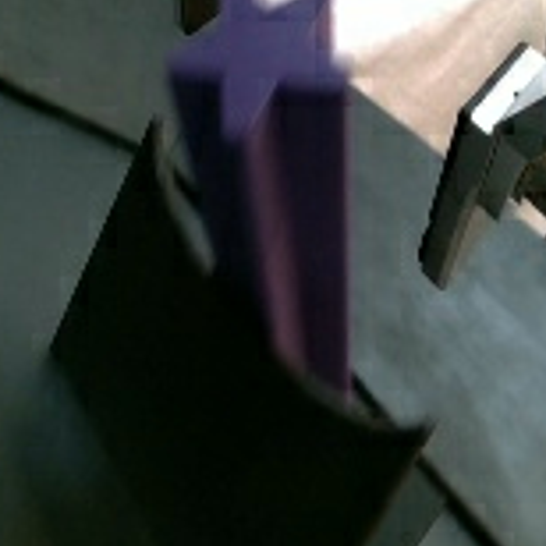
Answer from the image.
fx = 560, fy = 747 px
Input: how far away is the spot at (40, 349) from the camera in this shot
Answer in cm. Just the number.
Output: 20.2
Input: For this image, determine the depth of the spot at (12, 384). Answer in cm. Just the number.
Output: 17.9
Input: When you look at this picture and think about how far things are from the camera, which would you say is nearer, the spot at (356, 423) or the spot at (505, 530)?
Output: spot at (356, 423)
Input: depth of the spot at (179, 296)
Answer in cm. Just the number.
Output: 17.8
Input: What depth does the camera see the spot at (122, 310) at? Answer in cm. Just the number.
Output: 19.0
Input: Need depth of the spot at (409, 398) from the camera. Answer in cm. Just the number.
Output: 37.7
